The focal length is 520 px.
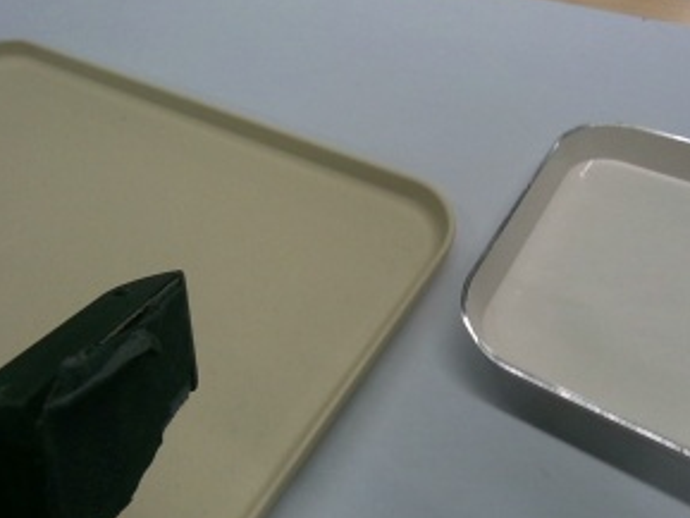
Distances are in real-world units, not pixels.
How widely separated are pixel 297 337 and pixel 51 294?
0.116m

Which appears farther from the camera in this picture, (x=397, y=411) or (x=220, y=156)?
(x=220, y=156)

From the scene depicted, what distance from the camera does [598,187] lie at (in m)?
0.236

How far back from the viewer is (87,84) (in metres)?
0.355

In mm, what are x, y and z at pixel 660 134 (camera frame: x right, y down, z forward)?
(150, -59, 231)

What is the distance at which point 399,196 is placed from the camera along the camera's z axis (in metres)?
0.244

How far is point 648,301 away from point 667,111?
136mm

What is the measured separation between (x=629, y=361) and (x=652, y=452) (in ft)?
0.112

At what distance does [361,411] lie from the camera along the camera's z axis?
0.184 meters

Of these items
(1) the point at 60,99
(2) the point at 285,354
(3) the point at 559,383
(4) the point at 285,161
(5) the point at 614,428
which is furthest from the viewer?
(1) the point at 60,99

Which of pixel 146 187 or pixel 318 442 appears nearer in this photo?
pixel 318 442

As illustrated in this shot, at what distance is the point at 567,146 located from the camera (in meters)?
0.241

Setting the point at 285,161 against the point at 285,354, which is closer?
the point at 285,354

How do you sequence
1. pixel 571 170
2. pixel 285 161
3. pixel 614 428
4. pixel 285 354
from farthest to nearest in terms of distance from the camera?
pixel 285 161
pixel 571 170
pixel 285 354
pixel 614 428

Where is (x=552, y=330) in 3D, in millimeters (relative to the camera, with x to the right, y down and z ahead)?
(80, 28, 191)

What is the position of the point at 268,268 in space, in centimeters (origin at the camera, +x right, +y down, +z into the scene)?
(-3.2, 0.4, 23.0)

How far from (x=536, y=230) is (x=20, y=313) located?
226 millimetres

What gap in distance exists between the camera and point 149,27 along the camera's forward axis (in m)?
0.411

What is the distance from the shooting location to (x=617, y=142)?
241 mm

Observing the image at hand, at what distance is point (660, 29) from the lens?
32.1 cm

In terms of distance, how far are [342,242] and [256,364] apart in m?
0.066

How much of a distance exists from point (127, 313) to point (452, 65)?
0.296 metres

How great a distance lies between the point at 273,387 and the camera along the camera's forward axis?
0.633 feet
